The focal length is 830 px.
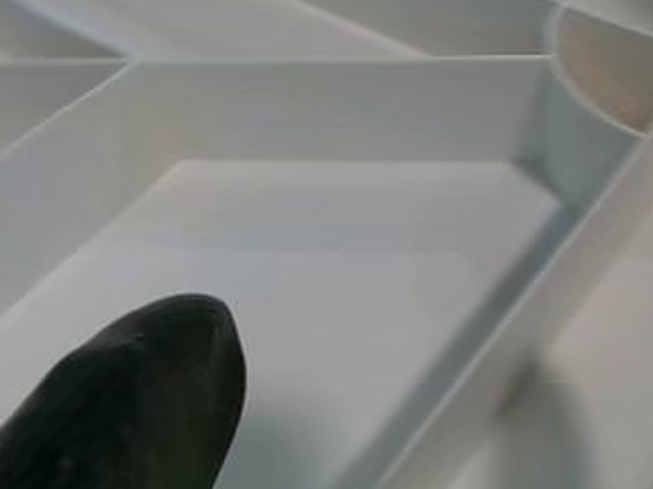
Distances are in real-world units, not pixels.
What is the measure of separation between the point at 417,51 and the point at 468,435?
117 mm

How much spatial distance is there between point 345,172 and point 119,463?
0.143 metres

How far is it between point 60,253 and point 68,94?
38 millimetres

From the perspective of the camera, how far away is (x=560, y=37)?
0.188 meters

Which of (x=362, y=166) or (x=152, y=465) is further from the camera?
(x=362, y=166)

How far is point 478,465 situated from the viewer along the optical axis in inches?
6.07

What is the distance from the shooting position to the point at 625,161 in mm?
171

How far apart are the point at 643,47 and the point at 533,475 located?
0.099m

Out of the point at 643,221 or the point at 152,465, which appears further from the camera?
the point at 643,221

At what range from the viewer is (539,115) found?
0.187 metres

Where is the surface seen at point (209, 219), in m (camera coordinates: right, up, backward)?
(-0.028, 0.006, -0.208)

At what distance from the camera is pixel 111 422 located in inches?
2.83

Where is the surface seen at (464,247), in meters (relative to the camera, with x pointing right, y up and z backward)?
(0.032, -0.001, -0.188)

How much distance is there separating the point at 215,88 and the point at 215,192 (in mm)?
27

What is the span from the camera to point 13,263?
197mm

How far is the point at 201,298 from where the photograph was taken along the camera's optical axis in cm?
10.4

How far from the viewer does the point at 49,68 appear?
198 mm

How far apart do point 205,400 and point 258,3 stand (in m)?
0.185

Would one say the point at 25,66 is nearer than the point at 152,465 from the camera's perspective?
No

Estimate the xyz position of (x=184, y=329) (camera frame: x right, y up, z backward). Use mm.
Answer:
(-15, -9, -92)

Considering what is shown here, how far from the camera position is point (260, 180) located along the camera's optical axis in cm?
21.1
